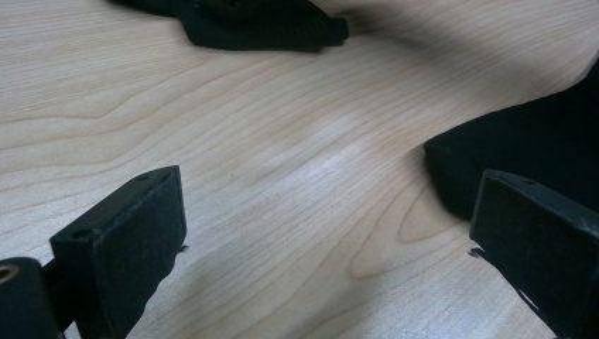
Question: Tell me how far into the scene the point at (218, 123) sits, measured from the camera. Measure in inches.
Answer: 5.8

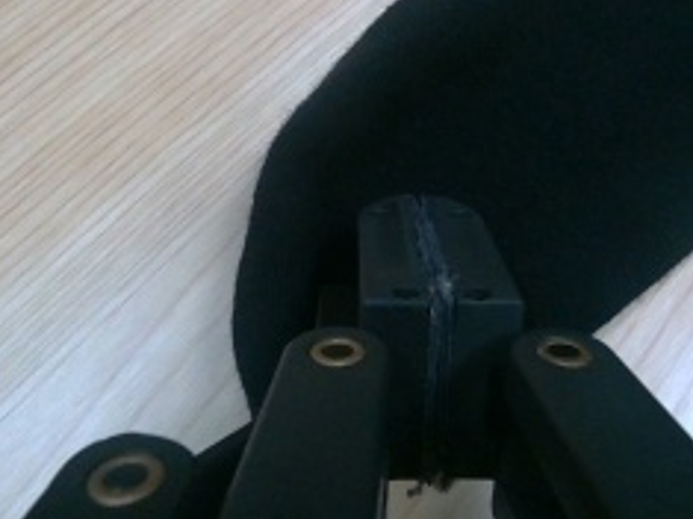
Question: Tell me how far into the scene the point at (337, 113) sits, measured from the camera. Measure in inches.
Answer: 4.3

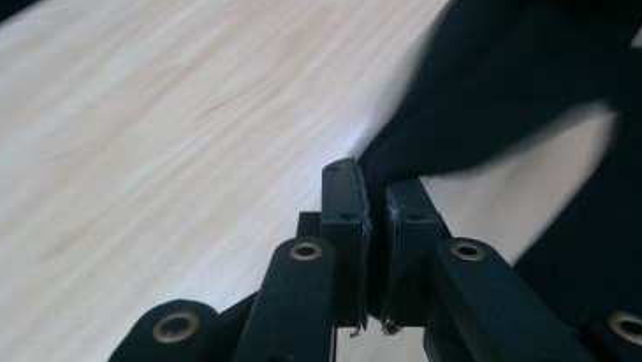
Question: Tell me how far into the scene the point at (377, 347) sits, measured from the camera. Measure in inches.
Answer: 6.5

